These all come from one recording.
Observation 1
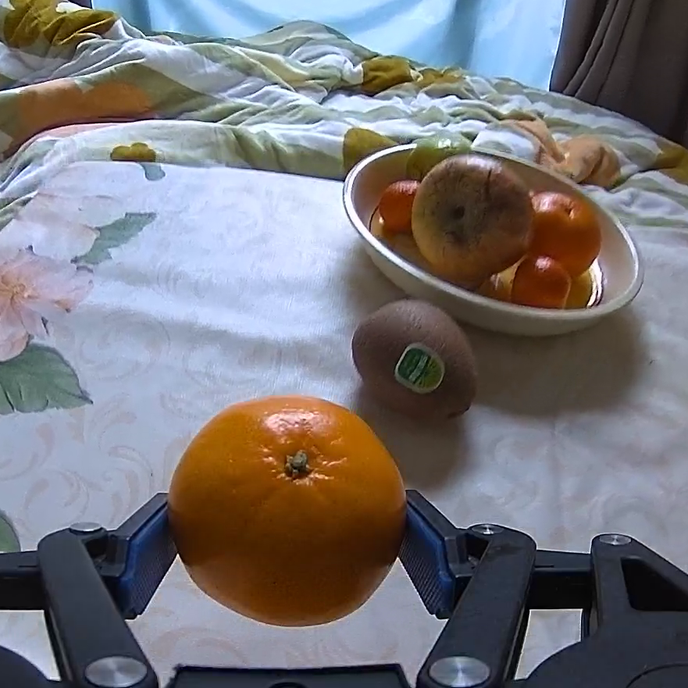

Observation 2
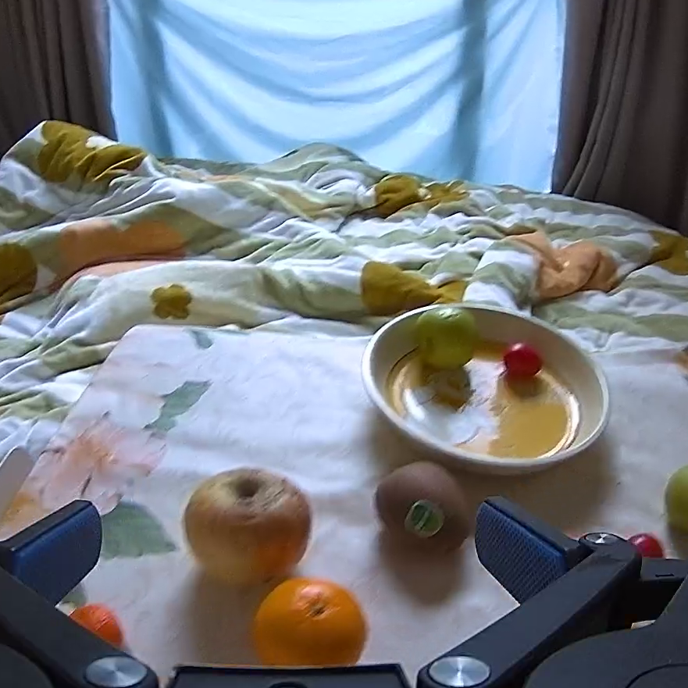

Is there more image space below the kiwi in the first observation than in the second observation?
yes
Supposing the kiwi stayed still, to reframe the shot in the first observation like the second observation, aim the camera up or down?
up
